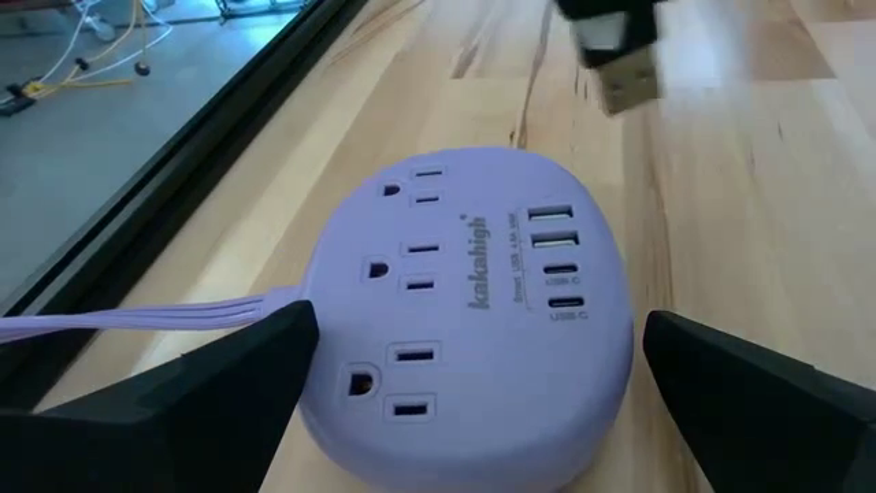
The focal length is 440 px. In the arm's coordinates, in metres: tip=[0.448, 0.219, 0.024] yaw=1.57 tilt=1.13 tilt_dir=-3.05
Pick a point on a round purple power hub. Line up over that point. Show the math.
Round purple power hub: pixel (466, 301)
Going straight down, the gripper lands at: (485, 338)
Gap right in the image ≈ -0.005 m
Gap up in the image ≈ 0.011 m
Image right, in the arm's axes = (cos(yaw), sin(yaw)) = (cos(1.57), sin(1.57)) = (0.001, 1.000)
Image up, in the arm's axes = (-sin(yaw), cos(yaw)) = (-1.000, 0.001)
Move = gap right × image right + gap up × image up = -0.005 × (0.001, 1.000) + 0.011 × (-1.000, 0.001) = (-0.011, -0.005) m
New position = tip + move = (0.448, 0.219) + (-0.011, -0.005) = (0.437, 0.214) m
Length of the move = √((-0.011)² + (-0.005)²) = 0.012 m
Lined up to begin with (within 0.02 m)? 0.012 < 0.02, so yes
